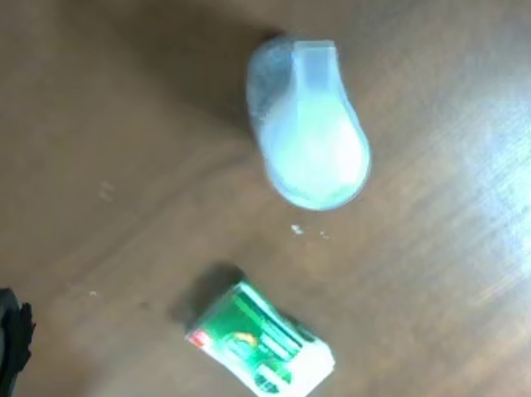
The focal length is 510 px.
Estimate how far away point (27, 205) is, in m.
0.351
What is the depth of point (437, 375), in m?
0.373
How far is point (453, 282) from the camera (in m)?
0.360
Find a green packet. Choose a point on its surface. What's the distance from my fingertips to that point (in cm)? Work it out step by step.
Where the fingertips would meet: pixel (267, 318), depth ≈ 9.5 cm
Green packet: pixel (267, 350), depth ≈ 33.7 cm
Forward = object depth − fingertip depth = 33.7 − 9.5 = 24.2 cm
Right of the fingertips ≈ -0.1 cm
Down from the fingertips ≈ 11.0 cm
Total distance = √(forward² + right² + down²) = √(24.2² + (-0.1)² + 11.0²) = 26.6 cm
